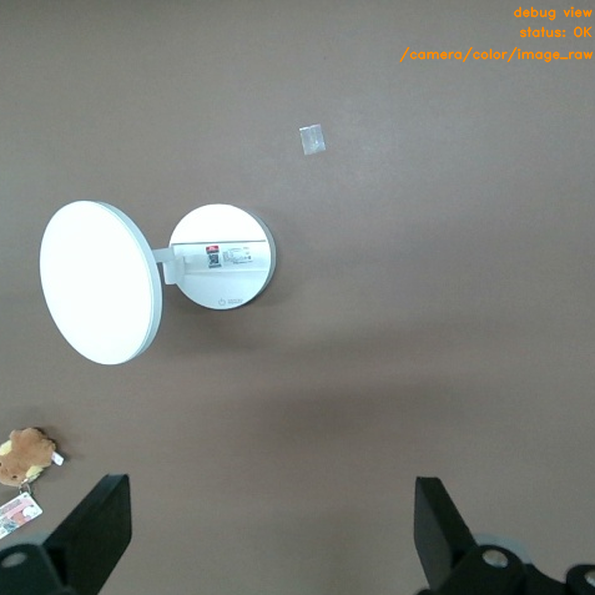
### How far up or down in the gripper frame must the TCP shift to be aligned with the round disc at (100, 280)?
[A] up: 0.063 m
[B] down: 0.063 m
[A] up: 0.063 m

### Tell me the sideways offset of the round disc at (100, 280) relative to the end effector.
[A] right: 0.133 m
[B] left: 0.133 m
[B] left: 0.133 m

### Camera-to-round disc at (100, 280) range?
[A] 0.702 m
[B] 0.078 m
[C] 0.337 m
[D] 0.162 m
[C] 0.337 m

